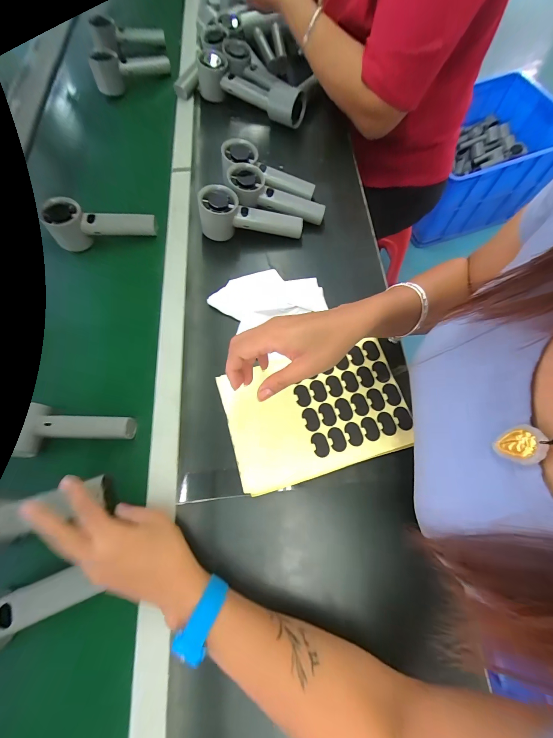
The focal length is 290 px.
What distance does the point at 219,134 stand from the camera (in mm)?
577

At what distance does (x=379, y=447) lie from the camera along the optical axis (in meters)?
0.347

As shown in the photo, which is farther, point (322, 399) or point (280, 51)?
point (280, 51)

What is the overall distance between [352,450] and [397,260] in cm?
99.7

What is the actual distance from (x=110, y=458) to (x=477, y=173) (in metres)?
1.499

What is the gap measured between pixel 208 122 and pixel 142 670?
844mm

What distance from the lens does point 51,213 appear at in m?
0.425

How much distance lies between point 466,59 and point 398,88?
168mm

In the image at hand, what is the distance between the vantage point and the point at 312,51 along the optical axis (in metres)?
0.498

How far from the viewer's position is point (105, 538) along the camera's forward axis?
25.6 cm

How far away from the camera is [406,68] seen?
0.409 metres

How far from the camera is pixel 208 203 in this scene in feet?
1.369

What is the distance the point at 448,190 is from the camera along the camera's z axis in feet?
3.655

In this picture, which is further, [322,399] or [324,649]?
[322,399]

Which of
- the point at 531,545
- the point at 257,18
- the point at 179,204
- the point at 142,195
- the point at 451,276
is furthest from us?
the point at 142,195

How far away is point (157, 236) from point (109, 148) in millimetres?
763

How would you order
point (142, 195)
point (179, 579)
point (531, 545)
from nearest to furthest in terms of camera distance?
point (531, 545)
point (179, 579)
point (142, 195)

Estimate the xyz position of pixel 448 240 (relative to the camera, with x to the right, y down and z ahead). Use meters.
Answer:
(0.806, -0.602, 1.345)

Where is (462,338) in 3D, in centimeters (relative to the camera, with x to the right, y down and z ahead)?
(13.3, -2.2, 20.7)

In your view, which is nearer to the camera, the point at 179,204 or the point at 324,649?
the point at 324,649

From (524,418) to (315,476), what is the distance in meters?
0.214

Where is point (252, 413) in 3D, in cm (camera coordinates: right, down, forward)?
(-3.1, 5.7, 36.6)

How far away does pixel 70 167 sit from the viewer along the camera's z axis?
1074mm
